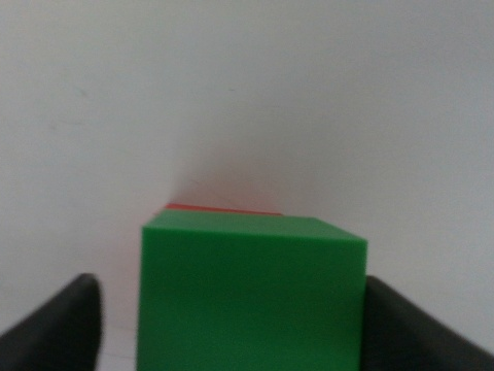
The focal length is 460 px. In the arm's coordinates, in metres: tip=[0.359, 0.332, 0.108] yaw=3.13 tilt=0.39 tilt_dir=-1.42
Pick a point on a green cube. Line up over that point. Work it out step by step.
Green cube: at (254, 277)
Spot straight below the gripper: (224, 308)
Error right in the image: about 0.008 m
Error up in the image: about 0.008 m
Image right, in the arm's axes = (cos(yaw), sin(yaw)) = (cos(3.13), sin(3.13)) = (-1.000, 0.012)
Image up, in the arm's axes = (-sin(yaw), cos(yaw)) = (-0.012, -1.000)
Move = error right * image right + error up * image up = 0.008 * (-1.000, 0.012) + 0.008 * (-0.012, -1.000) = (-0.008, -0.008) m
New position = tip + move = (0.359, 0.332) + (-0.008, -0.008) = (0.351, 0.324) m
Distance to move = sqrt((-0.008)^2 + (-0.008)^2) = 0.011 m
Lined up before the move (within 0.02 m)? 0.011 < 0.02, so yes
